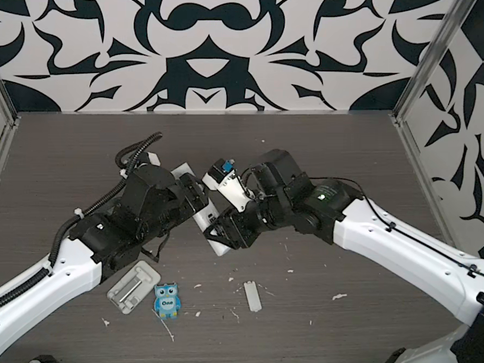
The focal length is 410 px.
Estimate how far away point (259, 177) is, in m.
0.637
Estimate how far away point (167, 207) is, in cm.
67.1
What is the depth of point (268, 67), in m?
1.159
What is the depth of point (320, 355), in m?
0.812
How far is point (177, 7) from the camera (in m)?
1.022
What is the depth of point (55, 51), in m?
1.113
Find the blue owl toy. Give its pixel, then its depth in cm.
(167, 302), 85.7 cm
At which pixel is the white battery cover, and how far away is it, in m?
(133, 287), 0.877 m
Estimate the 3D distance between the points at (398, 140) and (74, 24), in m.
0.960
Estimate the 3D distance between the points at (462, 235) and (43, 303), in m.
0.999
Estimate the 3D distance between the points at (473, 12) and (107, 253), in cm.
101.8
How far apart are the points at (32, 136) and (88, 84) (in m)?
0.239
